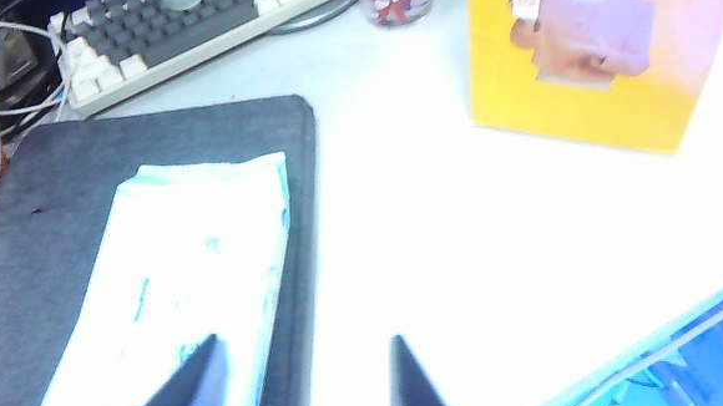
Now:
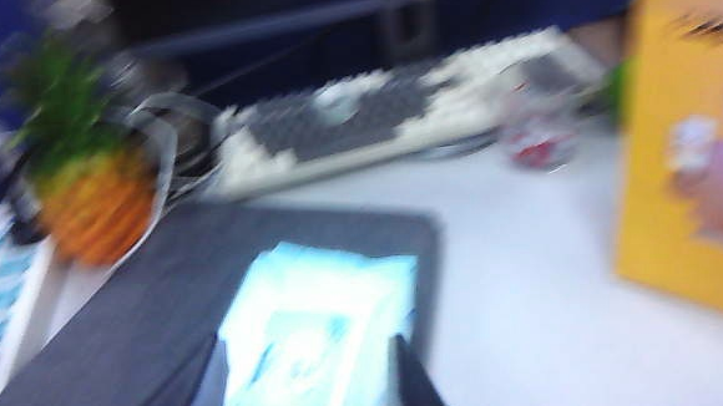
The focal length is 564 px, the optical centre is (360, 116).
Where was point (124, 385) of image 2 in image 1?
[11, 344]
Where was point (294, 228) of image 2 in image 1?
[160, 138]
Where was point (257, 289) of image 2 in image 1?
[124, 223]
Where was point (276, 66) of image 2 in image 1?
out of view
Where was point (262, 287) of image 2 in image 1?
[129, 219]
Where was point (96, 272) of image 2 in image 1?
out of view
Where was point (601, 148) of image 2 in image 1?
out of view
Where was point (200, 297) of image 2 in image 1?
[71, 235]
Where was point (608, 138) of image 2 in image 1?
out of view
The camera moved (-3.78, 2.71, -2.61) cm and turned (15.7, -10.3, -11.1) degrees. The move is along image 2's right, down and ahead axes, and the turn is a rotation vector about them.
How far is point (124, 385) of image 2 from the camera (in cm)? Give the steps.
Match in image 1: (11, 344)
Lens distortion: small
Without the rotation = (11, 344) rotated by (-15.7, 10.3, 11.1) degrees = (49, 444)
Disparity in x = 49 − 124 = -75 px
Pixels from centre = 49 − 360 = -311 px
Depth = (focal length × move right − pixels from centre × move ahead) ÷ disparity = (564 × (-3.78) − (-311) × (-2.61)) ÷ (-75) = (-2131.92 − 811.71) ÷ (-75) = -2943.63 ÷ (-75) = 39.2 cm
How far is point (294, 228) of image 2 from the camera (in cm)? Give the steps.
Match in image 1: (160, 138)
Lens distortion: small
Without the rotation = (160, 138) rotated by (-15.7, 10.3, 11.1) degrees = (247, 263)
Disparity in x = 247 − 294 = -47 px
Pixels from centre = 247 − 360 = -113 px
Depth = (focal length × move right − pixels from centre × move ahead) ÷ disparity = (564 × (-3.78) − (-113) × (-2.61)) ÷ (-47) = (-2131.92 − 294.93) ÷ (-47) = -2426.85 ÷ (-47) = 51.6 cm
